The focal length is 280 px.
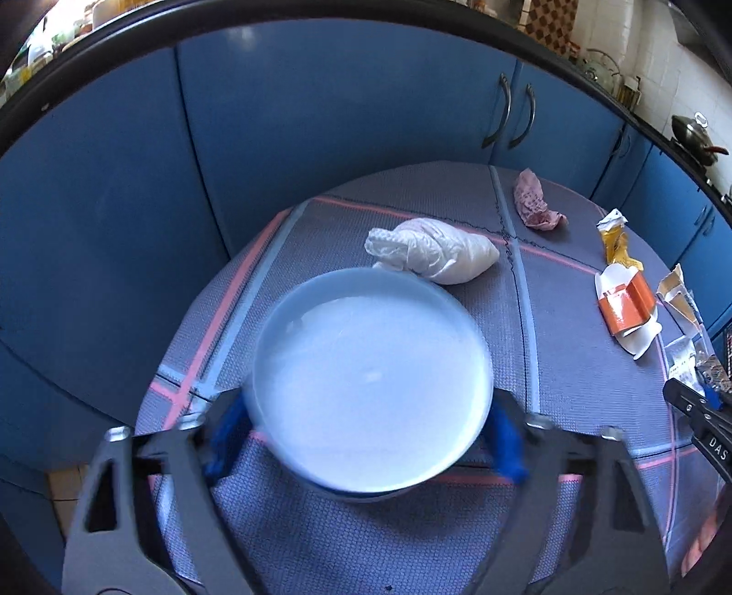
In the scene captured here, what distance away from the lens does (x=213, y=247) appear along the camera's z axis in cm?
25.0

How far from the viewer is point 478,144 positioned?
1.033 ft

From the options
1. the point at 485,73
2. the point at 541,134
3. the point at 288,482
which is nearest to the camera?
the point at 288,482

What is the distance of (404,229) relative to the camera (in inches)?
5.93

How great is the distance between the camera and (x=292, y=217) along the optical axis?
0.617 ft

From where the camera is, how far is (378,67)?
0.19 m

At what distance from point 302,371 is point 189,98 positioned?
208mm

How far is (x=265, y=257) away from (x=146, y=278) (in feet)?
0.56

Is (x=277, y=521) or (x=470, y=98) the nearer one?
(x=277, y=521)

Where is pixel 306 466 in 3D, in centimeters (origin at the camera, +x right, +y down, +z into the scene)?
(-1.5, 4.3, 6.1)

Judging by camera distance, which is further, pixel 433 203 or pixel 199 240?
pixel 199 240

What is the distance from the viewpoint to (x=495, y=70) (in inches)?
9.05

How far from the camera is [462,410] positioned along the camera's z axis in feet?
0.22

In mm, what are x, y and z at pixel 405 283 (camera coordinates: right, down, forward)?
(13, -4, 91)

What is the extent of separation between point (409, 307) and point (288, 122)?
19.6cm

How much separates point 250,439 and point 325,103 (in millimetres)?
242

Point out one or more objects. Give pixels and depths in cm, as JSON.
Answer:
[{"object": "pink crumpled paper", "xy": [533, 202], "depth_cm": 20.0}, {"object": "pale blue bowl", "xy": [371, 375], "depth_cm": 7.6}, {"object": "white plastic bag", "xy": [435, 252], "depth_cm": 14.2}]

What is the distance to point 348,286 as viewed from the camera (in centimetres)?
9.2
